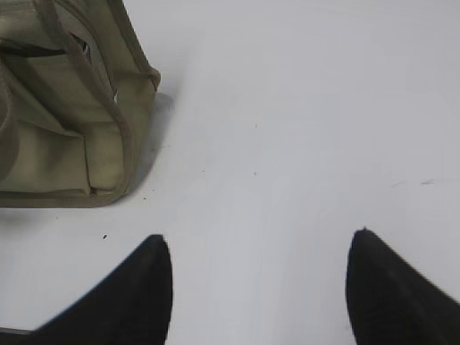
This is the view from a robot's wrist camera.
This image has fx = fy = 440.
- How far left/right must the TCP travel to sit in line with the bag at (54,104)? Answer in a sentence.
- Taken left-right from the claw, the bag at (54,104) is located 16.2 cm left.
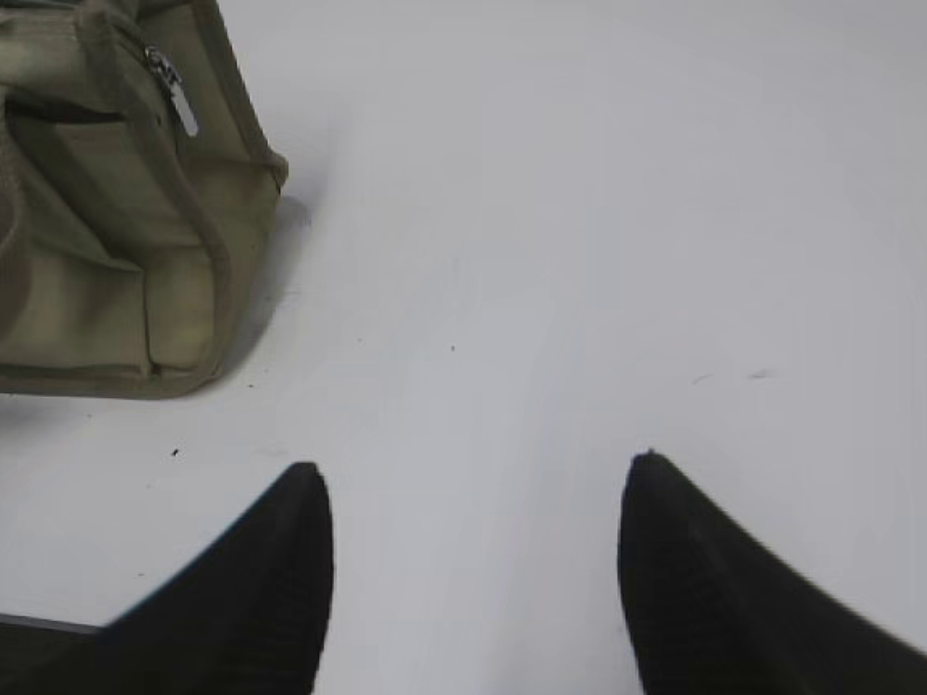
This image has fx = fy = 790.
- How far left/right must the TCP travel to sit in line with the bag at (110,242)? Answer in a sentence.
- Taken left-right from the claw, the bag at (110,242) is located 17.0 cm left.
